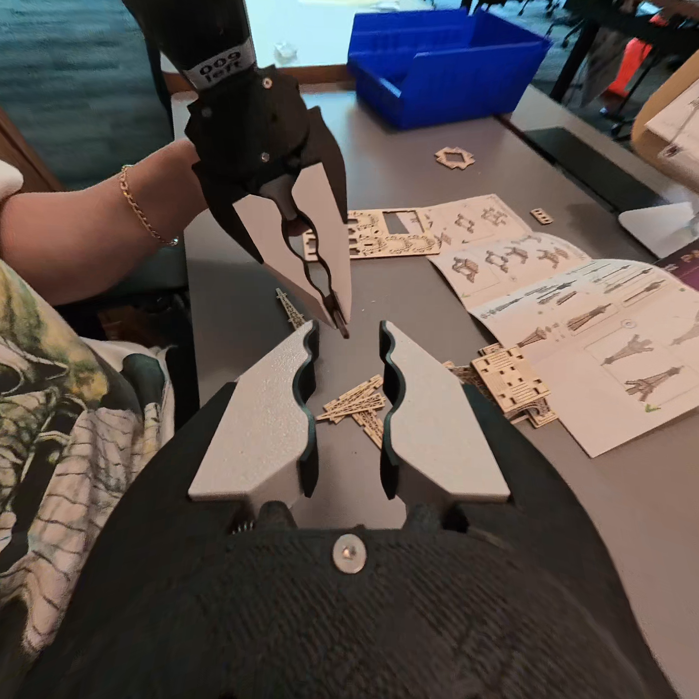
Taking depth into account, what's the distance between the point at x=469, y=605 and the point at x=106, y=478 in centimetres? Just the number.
27.2
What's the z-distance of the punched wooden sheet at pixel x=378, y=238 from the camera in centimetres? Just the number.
36.8
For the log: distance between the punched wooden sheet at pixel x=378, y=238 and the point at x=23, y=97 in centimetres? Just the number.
316.2
